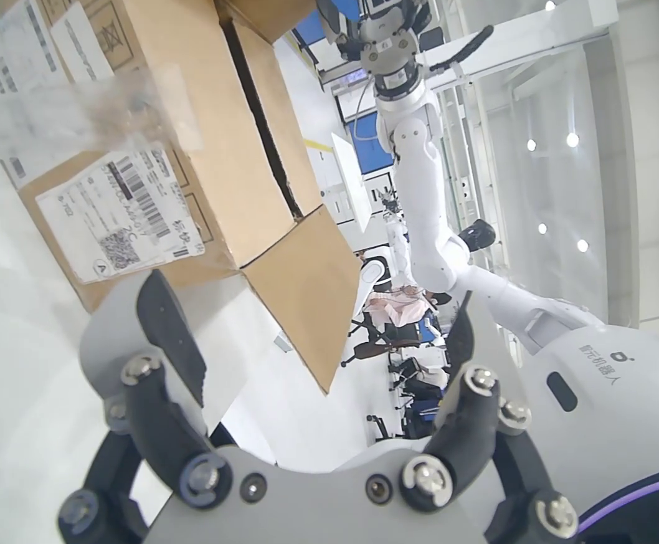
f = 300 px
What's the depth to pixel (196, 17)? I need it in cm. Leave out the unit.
22.1
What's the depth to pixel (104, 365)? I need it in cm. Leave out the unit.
7.4
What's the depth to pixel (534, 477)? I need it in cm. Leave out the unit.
6.8
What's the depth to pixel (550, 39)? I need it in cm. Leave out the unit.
391.8
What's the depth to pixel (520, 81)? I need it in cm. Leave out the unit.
531.6
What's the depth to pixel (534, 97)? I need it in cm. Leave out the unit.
518.6
